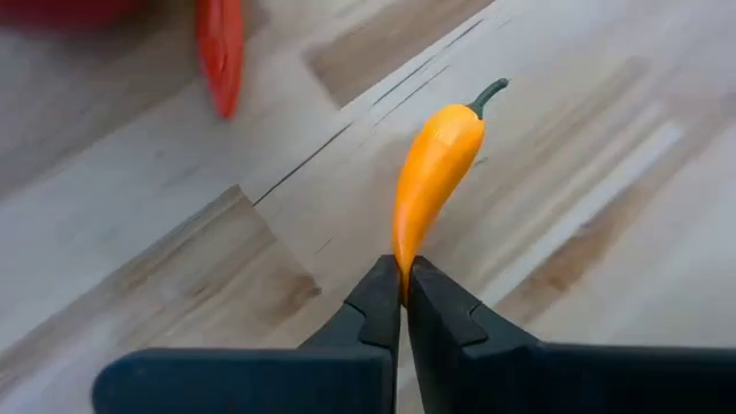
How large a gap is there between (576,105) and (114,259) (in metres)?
0.169

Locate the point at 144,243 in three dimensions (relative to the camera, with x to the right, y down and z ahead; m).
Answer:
(-0.067, 0.010, 0.109)

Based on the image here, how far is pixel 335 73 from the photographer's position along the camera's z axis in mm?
122

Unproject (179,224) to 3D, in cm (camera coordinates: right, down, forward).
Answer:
(-5.7, 0.4, 11.2)

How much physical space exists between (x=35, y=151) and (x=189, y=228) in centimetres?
4.5

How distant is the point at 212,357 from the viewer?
3.4 centimetres

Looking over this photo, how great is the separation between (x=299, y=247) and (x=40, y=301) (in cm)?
7.3

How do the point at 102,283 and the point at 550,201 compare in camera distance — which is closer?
the point at 102,283

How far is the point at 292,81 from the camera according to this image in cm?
11.8

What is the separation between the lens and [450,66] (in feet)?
0.431

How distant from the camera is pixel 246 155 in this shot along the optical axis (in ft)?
0.380

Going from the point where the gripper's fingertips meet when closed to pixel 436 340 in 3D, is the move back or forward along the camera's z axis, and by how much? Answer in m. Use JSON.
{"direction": "back", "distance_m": 0.040}

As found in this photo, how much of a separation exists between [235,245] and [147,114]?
0.046m

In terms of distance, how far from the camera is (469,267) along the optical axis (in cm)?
13.5

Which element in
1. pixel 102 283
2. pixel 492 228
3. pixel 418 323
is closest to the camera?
pixel 418 323

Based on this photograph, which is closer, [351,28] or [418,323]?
[418,323]

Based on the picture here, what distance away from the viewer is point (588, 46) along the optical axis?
0.145 metres

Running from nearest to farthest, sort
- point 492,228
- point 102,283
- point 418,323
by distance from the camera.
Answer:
point 418,323 → point 102,283 → point 492,228

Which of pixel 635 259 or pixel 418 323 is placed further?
pixel 635 259

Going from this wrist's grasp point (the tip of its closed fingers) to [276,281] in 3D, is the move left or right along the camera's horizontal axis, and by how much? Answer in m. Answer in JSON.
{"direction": "left", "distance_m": 0.040}

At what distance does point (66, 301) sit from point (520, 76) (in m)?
0.165

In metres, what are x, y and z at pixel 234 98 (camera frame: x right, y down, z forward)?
(-0.041, -0.034, 0.113)

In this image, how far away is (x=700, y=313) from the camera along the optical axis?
0.162 metres

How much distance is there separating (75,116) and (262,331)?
8.3cm

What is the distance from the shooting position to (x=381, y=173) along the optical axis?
12.6 centimetres

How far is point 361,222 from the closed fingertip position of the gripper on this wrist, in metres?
0.025

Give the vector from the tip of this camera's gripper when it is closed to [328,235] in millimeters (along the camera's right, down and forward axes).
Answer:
(-24, -11, 13)
